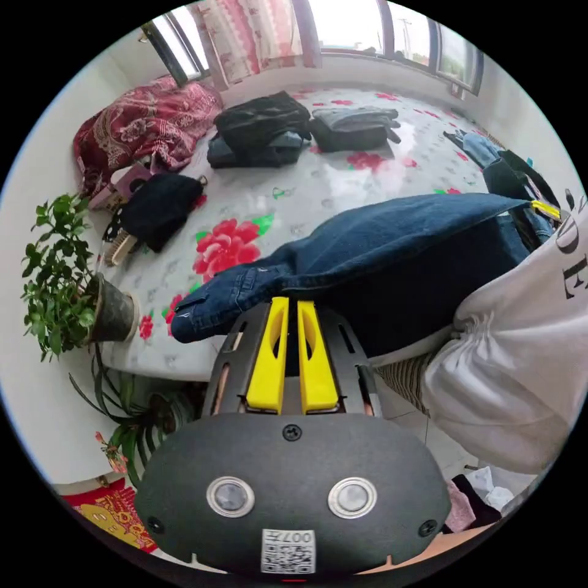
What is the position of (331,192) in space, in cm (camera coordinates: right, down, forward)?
(8.8, -26.1, 37.6)

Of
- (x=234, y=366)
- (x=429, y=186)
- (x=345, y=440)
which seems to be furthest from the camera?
(x=429, y=186)

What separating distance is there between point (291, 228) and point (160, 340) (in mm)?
418

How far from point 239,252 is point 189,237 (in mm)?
183

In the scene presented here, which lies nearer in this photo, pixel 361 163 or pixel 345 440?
pixel 345 440

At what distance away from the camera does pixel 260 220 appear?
1.245ft

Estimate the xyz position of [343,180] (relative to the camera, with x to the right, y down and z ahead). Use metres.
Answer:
(0.126, -0.308, 0.382)

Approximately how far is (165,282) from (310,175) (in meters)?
0.488

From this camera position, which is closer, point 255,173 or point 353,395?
point 353,395

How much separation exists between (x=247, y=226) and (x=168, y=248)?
0.867 ft

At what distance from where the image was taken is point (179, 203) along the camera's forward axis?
1.252 ft

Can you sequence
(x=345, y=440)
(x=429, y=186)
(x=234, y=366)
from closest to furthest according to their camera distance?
(x=345, y=440)
(x=234, y=366)
(x=429, y=186)

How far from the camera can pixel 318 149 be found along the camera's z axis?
0.433m

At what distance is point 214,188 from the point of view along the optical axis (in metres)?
0.445

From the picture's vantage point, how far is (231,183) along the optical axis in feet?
1.437

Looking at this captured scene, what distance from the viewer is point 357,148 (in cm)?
40.5

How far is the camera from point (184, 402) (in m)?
0.643

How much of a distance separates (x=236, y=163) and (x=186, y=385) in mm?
1082

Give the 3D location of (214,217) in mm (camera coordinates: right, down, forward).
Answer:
(-220, -219, 407)

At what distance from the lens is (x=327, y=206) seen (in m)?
0.365

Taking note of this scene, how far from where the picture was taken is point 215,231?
15.47 inches

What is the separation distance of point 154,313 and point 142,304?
0.079m

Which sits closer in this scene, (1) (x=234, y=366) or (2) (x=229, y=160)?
(1) (x=234, y=366)
